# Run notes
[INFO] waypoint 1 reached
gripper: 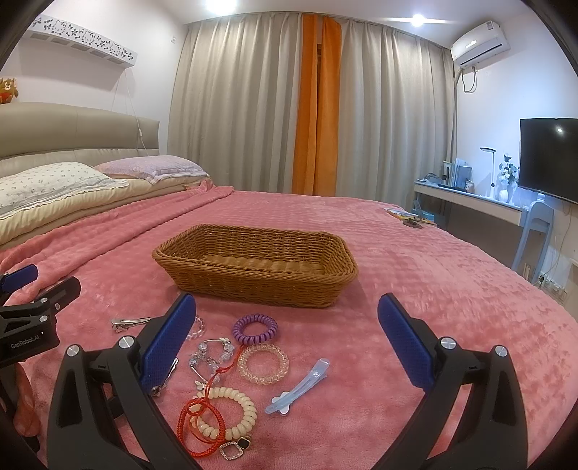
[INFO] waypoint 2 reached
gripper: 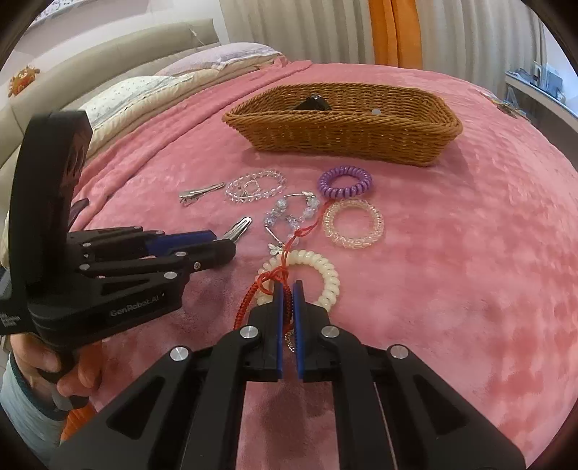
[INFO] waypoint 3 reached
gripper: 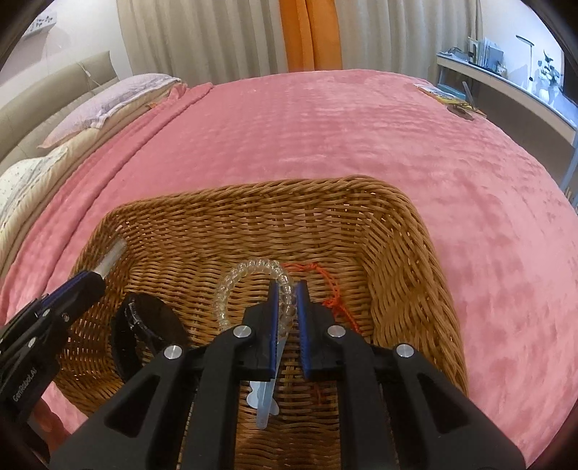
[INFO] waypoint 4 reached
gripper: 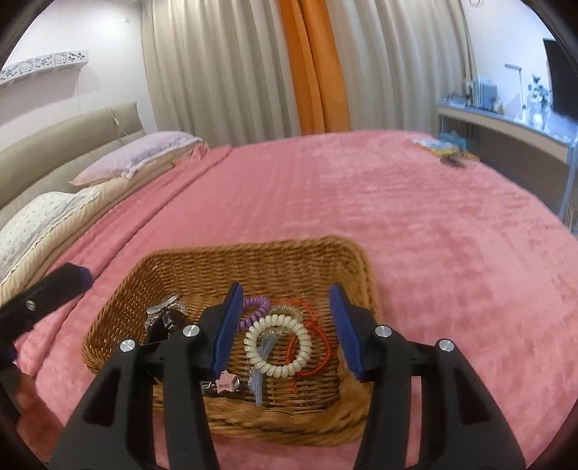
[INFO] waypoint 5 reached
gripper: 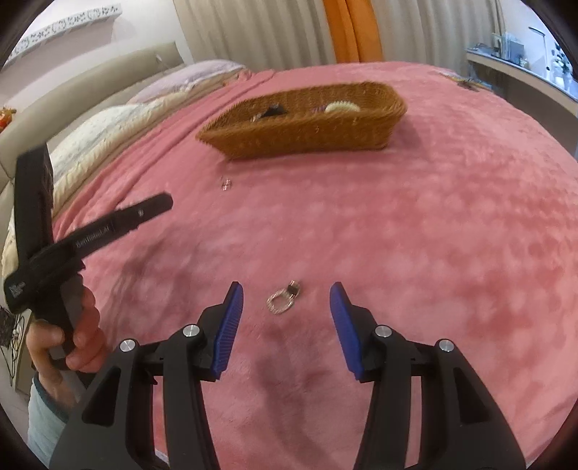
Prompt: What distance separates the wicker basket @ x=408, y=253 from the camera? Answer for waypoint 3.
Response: ~0.12 m

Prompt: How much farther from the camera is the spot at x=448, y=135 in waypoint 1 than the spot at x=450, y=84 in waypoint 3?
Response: 0.60 m

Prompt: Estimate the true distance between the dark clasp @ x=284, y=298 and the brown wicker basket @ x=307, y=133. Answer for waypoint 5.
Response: ~0.19 m

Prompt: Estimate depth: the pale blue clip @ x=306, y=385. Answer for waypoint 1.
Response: ~0.16 m

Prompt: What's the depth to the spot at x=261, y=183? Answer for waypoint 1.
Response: ~2.11 m

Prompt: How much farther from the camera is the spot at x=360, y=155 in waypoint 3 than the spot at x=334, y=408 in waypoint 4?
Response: 0.16 m

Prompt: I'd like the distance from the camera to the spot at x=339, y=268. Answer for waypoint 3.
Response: ~0.17 m

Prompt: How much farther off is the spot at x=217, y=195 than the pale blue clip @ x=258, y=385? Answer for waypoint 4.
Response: ~0.45 m

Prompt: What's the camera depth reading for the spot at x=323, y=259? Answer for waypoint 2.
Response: ~0.15 m

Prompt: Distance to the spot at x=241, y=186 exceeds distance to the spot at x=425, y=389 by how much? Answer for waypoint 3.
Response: ~0.12 m

